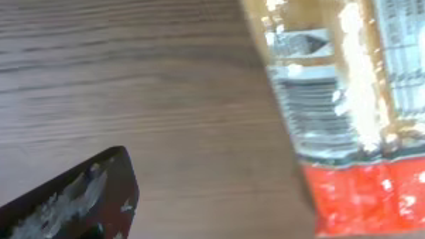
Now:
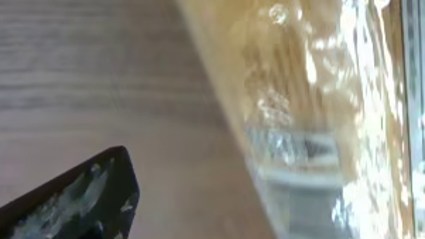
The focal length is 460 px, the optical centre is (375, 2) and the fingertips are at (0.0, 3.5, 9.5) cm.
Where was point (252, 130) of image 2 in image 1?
[268, 35]
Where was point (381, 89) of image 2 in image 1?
out of view
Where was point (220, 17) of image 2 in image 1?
out of view
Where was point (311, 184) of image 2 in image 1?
[314, 77]
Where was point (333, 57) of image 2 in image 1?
out of view
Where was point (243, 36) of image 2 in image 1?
out of view
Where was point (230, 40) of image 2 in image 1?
out of view
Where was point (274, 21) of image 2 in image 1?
out of view
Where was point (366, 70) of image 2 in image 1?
out of view
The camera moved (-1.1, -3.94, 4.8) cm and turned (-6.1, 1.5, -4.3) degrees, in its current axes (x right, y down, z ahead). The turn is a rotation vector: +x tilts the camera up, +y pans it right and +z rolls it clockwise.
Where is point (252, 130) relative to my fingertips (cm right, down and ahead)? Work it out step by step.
In image 1: (268, 35)
Lens distortion: small
With the camera's turn undone = (268, 35) rotated by (6.1, -1.5, 4.3) degrees = (255, -23)
Parallax in y = -23 - 130 = -153 px
Pixels from centre = -23 - 2 = -25 px
Depth = (focal length * move down - pixels from centre * move ahead) / parallax = (460 * (-3.94) - (-25) * 4.8) / (-153) = (-1812.4 - (-120)) / (-153) = -1692.4 / (-153) = 11.1 cm
Right of the camera = (x - centre x) * depth / focal length = (252 - 375) * 11.1 / 460 = -3.0 cm
Down from the camera = (y - centre y) * depth / focal length = (130 - 2) * 11.1 / 460 = 3.1 cm
From the fingertips = (right, down, depth) - fingertips = (-3.0, 3.1, 11.1) - (0.0, 3.5, 9.5) = (-3.0, -0.4, 1.6) cm
Between the fingers? no
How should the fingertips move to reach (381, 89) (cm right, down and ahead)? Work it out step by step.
In image 1: out of view, so can't triangulate
Depth by eye ~ 9.5 cm
Right of the camera = (x - centre x) * depth / focal length = (381 - 375) * 9.5 / 460 = 0.1 cm
Down from the camera = (y - centre y) * depth / focal length = (89 - 2) * 9.5 / 460 = 1.8 cm
From the fingertips = (right, down, depth) - fingertips = (0.1, 1.8, 9.5) - (0.0, 3.5, 9.5) = (0.1, -1.7, 0.0) cm
Between the fingers? maybe
